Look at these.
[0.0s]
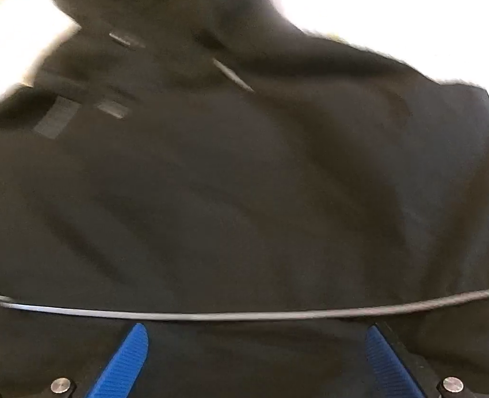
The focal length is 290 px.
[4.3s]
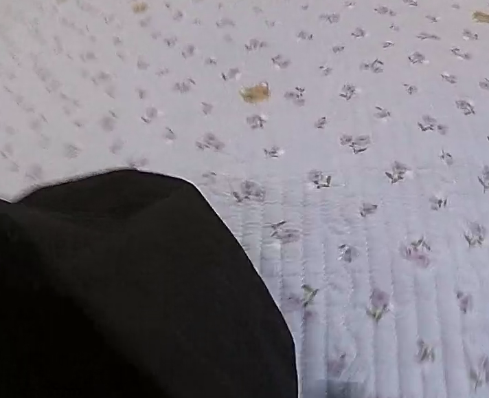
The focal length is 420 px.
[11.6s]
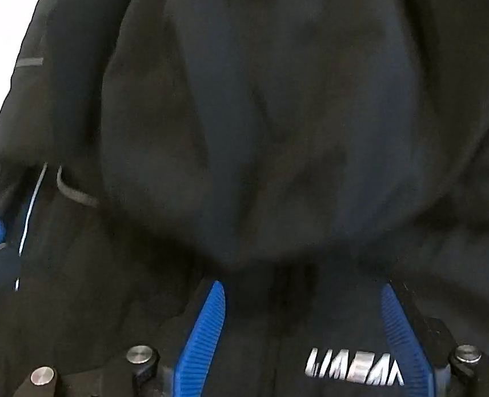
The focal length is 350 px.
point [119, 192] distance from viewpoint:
165 millimetres
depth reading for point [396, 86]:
132 millimetres
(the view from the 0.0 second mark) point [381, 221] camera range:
166 millimetres
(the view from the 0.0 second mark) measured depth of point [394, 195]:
173 millimetres
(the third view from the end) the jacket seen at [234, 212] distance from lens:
177 millimetres
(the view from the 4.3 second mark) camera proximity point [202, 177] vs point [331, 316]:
Point [331, 316]
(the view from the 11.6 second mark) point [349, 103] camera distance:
134 millimetres
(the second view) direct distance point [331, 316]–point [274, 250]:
54 millimetres
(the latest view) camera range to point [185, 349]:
82 millimetres
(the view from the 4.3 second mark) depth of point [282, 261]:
243 millimetres
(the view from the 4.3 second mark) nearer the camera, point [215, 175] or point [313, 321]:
Point [313, 321]
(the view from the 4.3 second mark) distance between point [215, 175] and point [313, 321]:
128 millimetres
